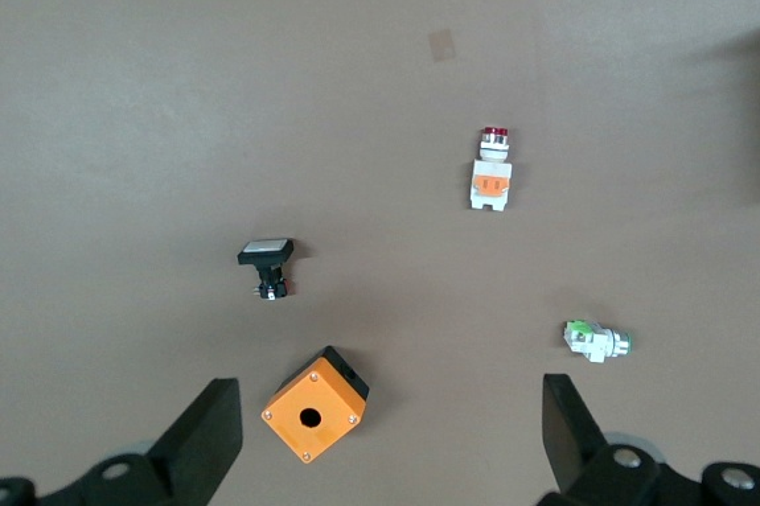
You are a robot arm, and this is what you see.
How far apart sideways are the gripper tips and the orange box at pixel (x=319, y=406), and in what direction?
Answer: Left: 97 millimeters
Would moving the gripper 150 millimeters in its pointing direction leave it still before the orange box at pixel (x=319, y=406)? Answer yes or no.
Answer: Yes
wrist camera: gripper needs up or down to point at the orange box at pixel (x=319, y=406)?
Answer: Down
